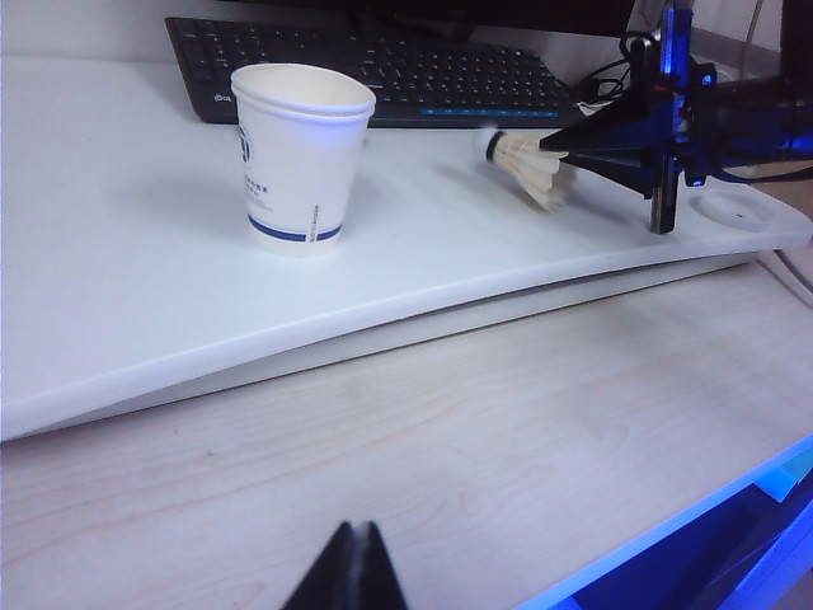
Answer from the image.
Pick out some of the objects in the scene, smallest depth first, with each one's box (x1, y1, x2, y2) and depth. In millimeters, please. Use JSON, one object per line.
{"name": "white paper cup", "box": [231, 64, 375, 255], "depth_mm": 283}
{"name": "black keyboard", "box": [166, 18, 581, 128], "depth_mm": 605}

